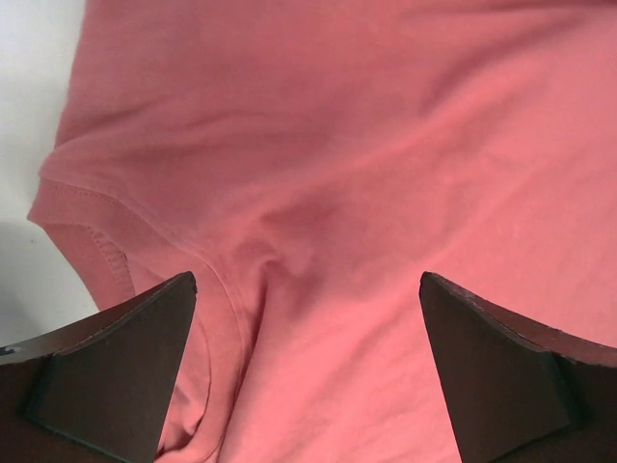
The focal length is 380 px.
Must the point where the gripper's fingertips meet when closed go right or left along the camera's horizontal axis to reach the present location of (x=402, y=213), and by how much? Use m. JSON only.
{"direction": "right", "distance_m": 0.053}

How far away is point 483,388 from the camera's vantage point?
0.095 meters

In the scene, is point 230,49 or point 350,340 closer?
point 230,49

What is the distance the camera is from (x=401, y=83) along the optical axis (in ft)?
0.620

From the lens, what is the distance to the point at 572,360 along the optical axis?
0.064 metres

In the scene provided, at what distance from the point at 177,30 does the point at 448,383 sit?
179 millimetres

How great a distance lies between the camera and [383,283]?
228 millimetres

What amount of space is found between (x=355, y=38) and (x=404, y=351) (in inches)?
7.38

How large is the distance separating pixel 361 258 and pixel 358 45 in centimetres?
11.2

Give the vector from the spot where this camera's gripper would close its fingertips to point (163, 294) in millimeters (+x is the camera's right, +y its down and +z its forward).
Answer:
(-45, 1, -31)

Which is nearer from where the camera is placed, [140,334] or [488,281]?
[140,334]

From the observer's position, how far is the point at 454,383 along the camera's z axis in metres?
0.114

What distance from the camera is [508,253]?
0.233 metres

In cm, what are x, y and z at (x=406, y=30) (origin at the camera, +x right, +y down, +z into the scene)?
(4.6, -9.9, 18.0)

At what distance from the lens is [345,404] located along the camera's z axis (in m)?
0.257

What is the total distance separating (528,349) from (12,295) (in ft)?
0.776

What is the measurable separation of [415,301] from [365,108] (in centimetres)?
12.0

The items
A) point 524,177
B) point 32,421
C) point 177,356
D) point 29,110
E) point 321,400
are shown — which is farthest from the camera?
point 321,400

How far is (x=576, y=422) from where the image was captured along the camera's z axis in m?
0.062

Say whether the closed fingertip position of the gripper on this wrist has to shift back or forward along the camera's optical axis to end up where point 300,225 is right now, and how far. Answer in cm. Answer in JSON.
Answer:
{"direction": "forward", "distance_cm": 5.8}

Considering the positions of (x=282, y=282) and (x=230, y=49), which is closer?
(x=230, y=49)

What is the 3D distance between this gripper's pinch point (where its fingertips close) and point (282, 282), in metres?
0.071

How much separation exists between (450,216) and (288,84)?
4.59 inches

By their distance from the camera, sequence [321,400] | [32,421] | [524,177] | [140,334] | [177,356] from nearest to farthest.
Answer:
[32,421] < [140,334] < [177,356] < [524,177] < [321,400]

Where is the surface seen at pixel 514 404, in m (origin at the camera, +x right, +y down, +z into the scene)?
(0.044, 0.036, 0.081)

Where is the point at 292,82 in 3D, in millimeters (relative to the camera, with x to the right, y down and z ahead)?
(-9, -75, 182)

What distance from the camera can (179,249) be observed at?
20.3 cm
